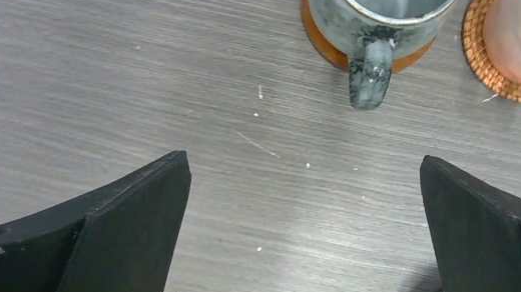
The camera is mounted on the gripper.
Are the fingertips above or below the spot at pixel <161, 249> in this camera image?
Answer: Above.
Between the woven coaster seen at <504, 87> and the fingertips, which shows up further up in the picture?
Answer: The woven coaster seen at <504, 87>.
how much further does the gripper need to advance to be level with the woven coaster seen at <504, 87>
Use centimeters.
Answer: Around 13.1 cm.
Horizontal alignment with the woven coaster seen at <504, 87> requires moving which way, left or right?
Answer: Right.
